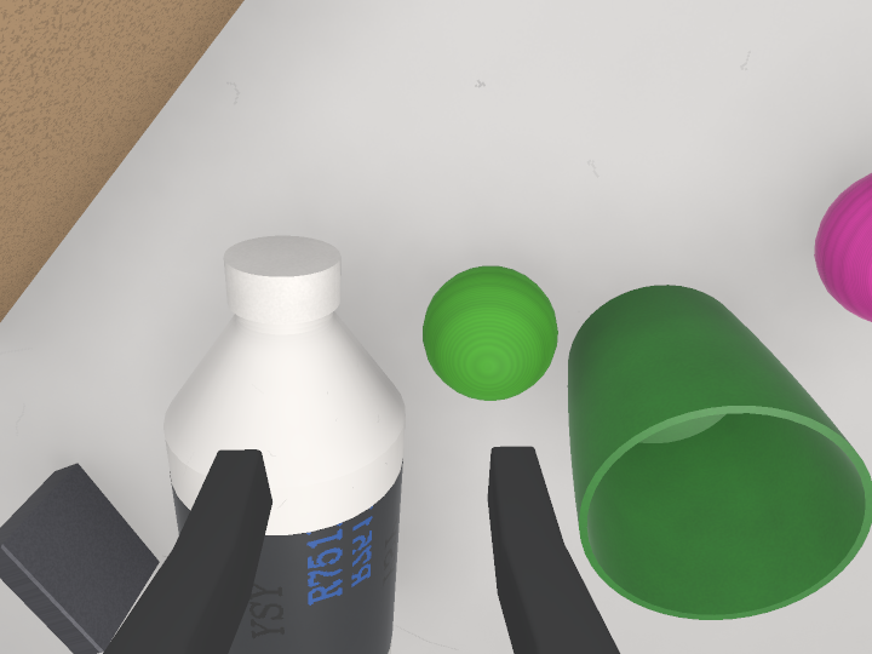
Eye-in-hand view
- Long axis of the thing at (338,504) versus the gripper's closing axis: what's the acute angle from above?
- 86 degrees.
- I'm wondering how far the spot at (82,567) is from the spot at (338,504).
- 5.3 in.
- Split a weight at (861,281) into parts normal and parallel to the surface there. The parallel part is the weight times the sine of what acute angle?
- 52 degrees.
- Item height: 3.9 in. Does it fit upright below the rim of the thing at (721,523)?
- Nope.
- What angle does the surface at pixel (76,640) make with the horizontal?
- 0 degrees.
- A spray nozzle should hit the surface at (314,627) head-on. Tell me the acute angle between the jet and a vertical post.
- 27 degrees.
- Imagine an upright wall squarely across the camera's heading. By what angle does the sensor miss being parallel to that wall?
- 63 degrees.
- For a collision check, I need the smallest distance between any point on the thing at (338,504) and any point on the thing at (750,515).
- 1.9 in.
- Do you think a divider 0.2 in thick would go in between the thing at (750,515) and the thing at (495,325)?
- Yep.
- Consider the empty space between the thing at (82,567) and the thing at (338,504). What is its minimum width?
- 1.4 in.
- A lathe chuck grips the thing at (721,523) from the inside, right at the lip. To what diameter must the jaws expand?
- 2.4 in.
